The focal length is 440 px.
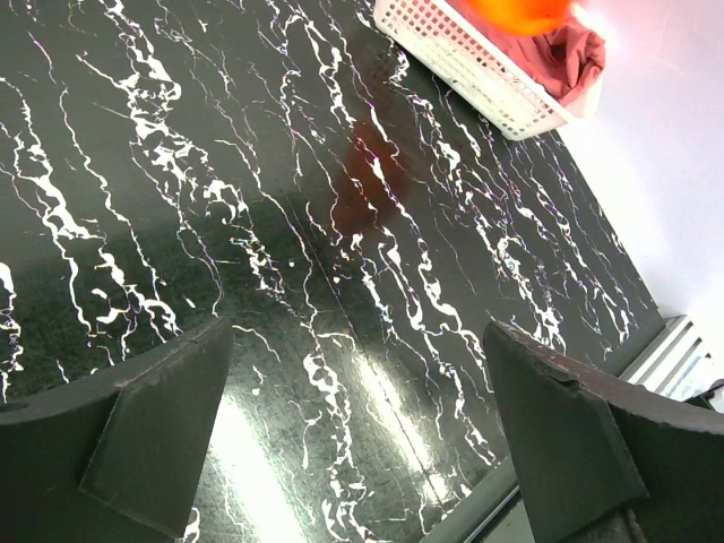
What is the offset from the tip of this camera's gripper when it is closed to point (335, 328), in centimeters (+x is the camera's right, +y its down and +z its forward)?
(-2.6, 3.3, 28.6)

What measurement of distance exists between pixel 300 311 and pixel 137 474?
13.20 inches

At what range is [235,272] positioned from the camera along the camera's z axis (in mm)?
406

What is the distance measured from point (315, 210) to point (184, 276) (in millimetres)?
150

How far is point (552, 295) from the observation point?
1.958 ft

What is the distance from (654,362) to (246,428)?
23.89 inches

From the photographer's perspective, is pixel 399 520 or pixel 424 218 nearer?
pixel 399 520

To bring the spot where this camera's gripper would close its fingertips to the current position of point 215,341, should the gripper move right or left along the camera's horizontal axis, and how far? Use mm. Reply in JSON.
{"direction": "left", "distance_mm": 42}

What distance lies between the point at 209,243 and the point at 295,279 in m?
0.09

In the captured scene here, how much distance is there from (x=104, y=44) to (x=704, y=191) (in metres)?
0.80

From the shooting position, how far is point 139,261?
371 mm

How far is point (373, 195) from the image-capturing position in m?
0.51

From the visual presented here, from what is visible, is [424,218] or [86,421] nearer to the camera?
[86,421]

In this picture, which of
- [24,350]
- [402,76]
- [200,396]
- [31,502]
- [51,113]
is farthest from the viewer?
[402,76]

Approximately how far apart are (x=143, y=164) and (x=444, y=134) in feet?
1.25

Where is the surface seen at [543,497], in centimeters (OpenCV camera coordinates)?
(4.2, 5.2, 10.3)

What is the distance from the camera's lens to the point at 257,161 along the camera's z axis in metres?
0.45

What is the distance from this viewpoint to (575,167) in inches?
28.33

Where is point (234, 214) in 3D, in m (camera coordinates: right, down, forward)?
(-0.124, -0.059, 0.423)

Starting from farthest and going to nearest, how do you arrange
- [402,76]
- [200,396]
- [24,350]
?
[402,76] → [24,350] → [200,396]

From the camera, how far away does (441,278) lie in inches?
20.34

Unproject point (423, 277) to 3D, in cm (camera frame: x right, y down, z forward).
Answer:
(6.8, 0.2, 50.5)

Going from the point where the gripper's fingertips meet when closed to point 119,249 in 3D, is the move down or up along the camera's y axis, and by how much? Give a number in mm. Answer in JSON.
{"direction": "up", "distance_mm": 41}

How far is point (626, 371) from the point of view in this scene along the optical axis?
0.62 meters

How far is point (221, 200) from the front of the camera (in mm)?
422

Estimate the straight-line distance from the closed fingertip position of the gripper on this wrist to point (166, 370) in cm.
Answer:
6.5

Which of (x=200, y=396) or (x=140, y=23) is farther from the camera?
(x=140, y=23)
